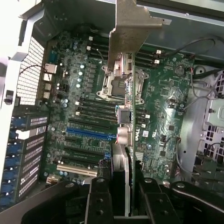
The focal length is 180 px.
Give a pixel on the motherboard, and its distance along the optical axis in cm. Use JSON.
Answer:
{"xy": [78, 102], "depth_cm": 37.3}

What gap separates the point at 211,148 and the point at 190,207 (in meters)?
0.33

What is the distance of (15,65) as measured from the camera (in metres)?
0.24

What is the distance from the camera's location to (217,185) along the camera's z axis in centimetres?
32.5

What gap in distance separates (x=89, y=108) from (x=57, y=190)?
11.81 inches

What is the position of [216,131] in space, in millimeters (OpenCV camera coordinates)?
(213, 41, 375)

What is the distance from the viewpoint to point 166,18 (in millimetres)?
269

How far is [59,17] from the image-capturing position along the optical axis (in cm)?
31.5

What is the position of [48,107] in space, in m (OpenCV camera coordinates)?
(-0.134, -0.010, 0.388)

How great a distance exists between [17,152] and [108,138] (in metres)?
0.17

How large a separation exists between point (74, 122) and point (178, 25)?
0.26m

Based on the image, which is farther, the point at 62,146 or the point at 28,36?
the point at 62,146

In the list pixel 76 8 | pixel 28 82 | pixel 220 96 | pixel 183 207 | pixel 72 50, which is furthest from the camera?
pixel 72 50

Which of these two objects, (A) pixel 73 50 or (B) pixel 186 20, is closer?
(B) pixel 186 20

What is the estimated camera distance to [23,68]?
0.28 meters

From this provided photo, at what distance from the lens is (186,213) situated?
0.318 feet

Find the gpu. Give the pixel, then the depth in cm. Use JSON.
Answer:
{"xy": [131, 116], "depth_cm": 13.3}

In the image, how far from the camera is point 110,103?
39.2 cm

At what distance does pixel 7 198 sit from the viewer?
27.8 cm
